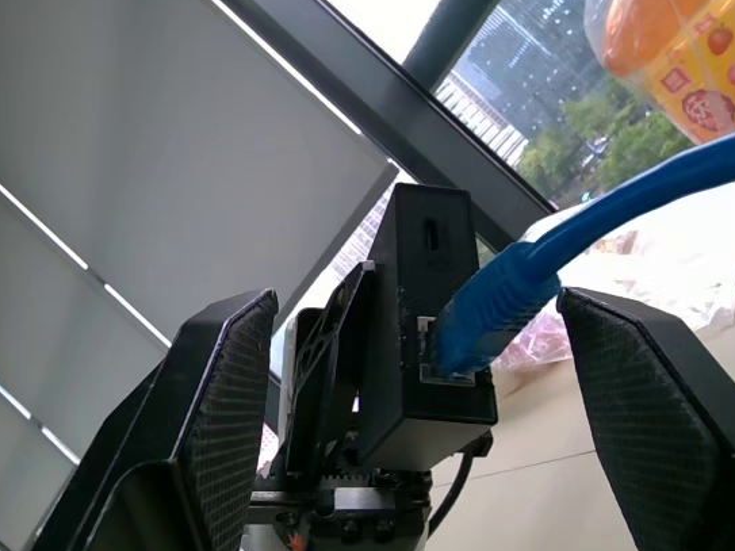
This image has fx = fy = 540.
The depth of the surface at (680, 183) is 6.3 cm.
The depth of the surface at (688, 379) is 6.5 cm.
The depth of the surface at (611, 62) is 33.1 cm.
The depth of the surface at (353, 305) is 14.7 cm.
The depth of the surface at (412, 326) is 11.7 cm.
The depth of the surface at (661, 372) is 6.8 cm.
